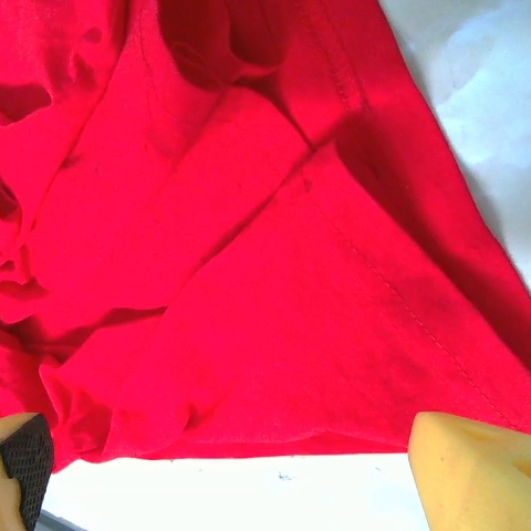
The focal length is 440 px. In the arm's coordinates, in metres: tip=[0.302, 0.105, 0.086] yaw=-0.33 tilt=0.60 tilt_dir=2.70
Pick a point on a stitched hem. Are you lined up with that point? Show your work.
Stitched hem: pixel (405, 299)
Where the gripper would land if lowered vertically: (332, 324)
Offset right in the picture ≈ 0.019 m
Offset up in the picture ≈ 0.012 m
Picture right, in the arm's axes = (cos(yaw), sin(yaw)) = (cos(-0.33), sin(-0.33)) = (0.946, -0.324)
Picture up, in the arm's axes = (-sin(yaw), cos(yaw)) = (0.324, 0.946)
Move = offset right * picture right + offset up * picture up = 0.019 * (0.946, -0.324) + 0.012 * (0.324, 0.946) = (0.022, 0.005) m
Target = tip + move = (0.302, 0.105) + (0.022, 0.005) = (0.324, 0.110) m
Distance to move = sqrt(0.022^2 + 0.005^2) = 0.023 m
Lined up (within 0.02 m)? 0.023 >= 0.02, so no
